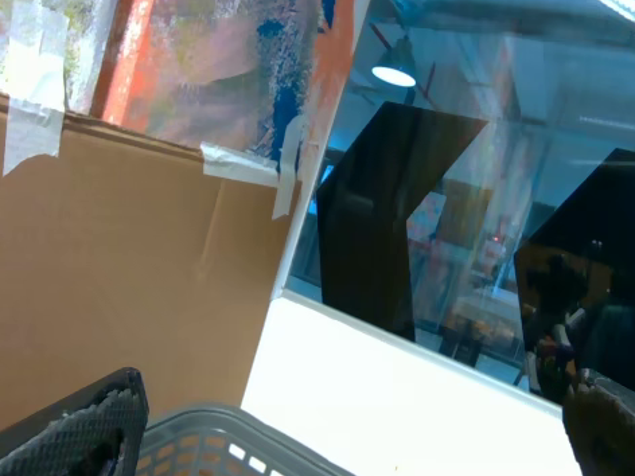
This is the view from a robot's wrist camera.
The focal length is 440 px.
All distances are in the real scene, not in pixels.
The point at (31, 331) and the point at (408, 358) are 56 centimeters apart.
The direct distance between the point at (234, 387) and the point at (217, 217) works out to 36 centimeters.
From the lens, the point at (217, 217) is about 68 centimeters away.
From the viewpoint of this photo, the point at (31, 331) is 50 centimeters away.
The camera depth at the point at (408, 358) is 77 centimeters.
